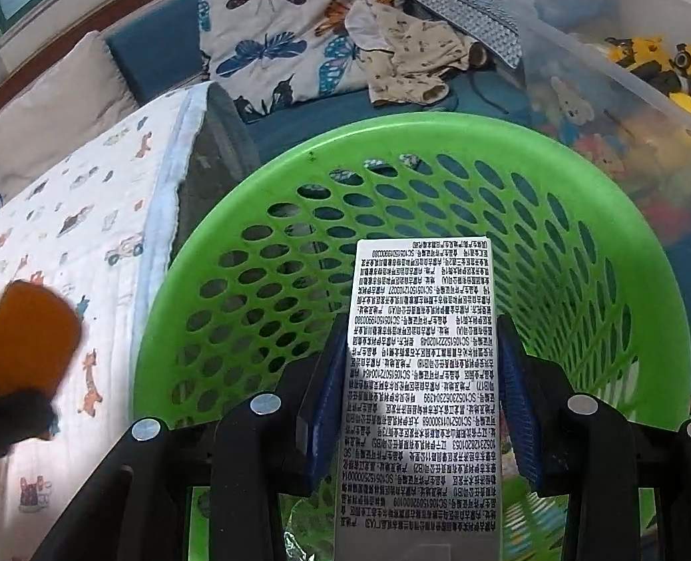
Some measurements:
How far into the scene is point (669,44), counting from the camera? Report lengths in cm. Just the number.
38.3
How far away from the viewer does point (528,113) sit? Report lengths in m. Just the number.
0.688
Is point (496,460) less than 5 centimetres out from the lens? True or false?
False
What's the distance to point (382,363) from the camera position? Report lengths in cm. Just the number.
10.5
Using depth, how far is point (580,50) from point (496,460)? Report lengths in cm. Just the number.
50.7
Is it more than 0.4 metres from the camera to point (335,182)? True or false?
False
